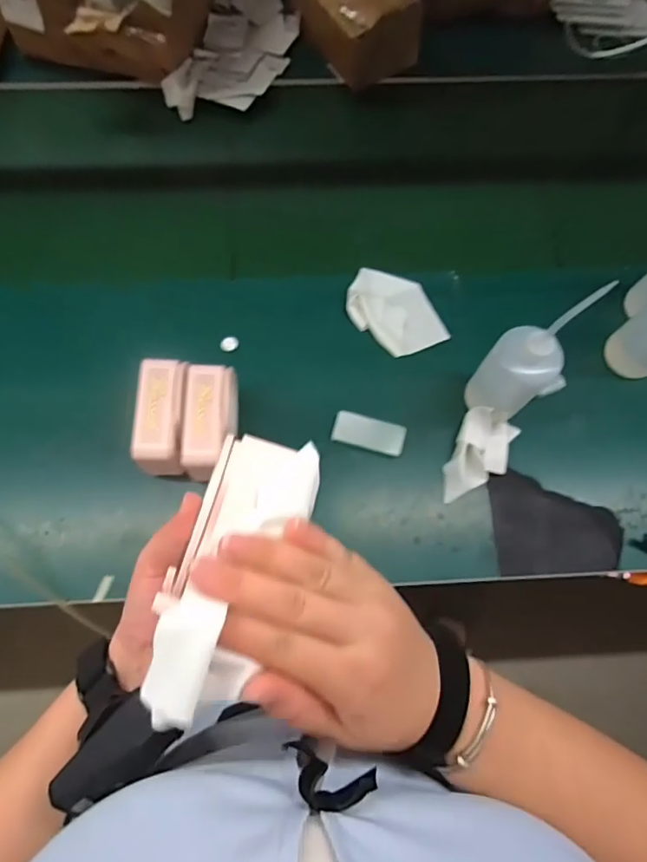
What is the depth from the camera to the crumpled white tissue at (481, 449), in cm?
69.0
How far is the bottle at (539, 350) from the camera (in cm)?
63.4
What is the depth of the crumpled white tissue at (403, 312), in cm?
77.5
